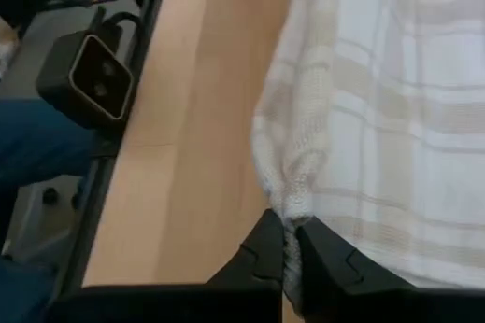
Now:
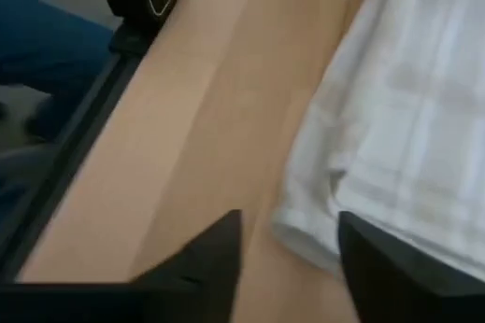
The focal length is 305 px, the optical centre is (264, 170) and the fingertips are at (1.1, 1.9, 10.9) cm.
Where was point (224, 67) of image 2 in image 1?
[184, 146]
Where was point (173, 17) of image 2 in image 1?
[134, 113]
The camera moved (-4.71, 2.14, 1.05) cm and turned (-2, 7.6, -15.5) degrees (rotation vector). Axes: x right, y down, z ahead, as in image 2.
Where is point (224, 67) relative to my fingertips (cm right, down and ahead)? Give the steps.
Same point in image 1: (184, 146)
Lens distortion: small
Corrected for the turn = (184, 146) rotated by (2, -7.6, 15.5) degrees = (150, 107)
Disparity in x = 150 - 224 = -74 px
Pixels from centre = 150 - 264 = -114 px
Depth = (focal length × move right - pixels from centre × move ahead) / disparity = (305 × (-4.71) - (-114) × 1.05) / (-74) = (-1436.55 - (-119.7)) / (-74) = -1316.85 / (-74) = 17.8 cm
Right of the camera = (x - centre x) × depth / focal length = (224 - 264) × 17.8 / 305 = -2.3 cm
Down from the camera = (y - centre y) × depth / focal length = (67 - 170) × 17.8 / 305 = -6.0 cm
Offset = (right, down, depth) - fingertips = (-2.3, -6.0, 17.8) - (1.1, 1.9, 10.9) = (-3.4, -7.9, 6.9) cm
If I closed now, would that point be between the fingertips? no
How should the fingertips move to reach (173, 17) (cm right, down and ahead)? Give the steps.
Same point in image 1: (134, 113)
Lens distortion: small
Corrected for the turn = (134, 113) rotated by (2, -7.6, 15.5) degrees = (106, 57)
Disparity in x = 106 - 173 = -67 px
Pixels from centre = 106 - 264 = -158 px
Depth = (focal length × move right - pixels from centre × move ahead) / disparity = (305 × (-4.71) - (-158) × 1.05) / (-67) = (-1436.55 - (-165.9)) / (-67) = -1270.65 / (-67) = 19.0 cm
Right of the camera = (x - centre x) × depth / focal length = (173 - 264) × 19.0 / 305 = -5.7 cm
Down from the camera = (y - centre y) × depth / focal length = (17 - 170) × 19.0 / 305 = -9.5 cm
Offset = (right, down, depth) - fingertips = (-5.7, -9.5, 19.0) - (1.1, 1.9, 10.9) = (-6.8, -11.4, 8.1) cm
If I closed now, would that point be between the fingertips? no
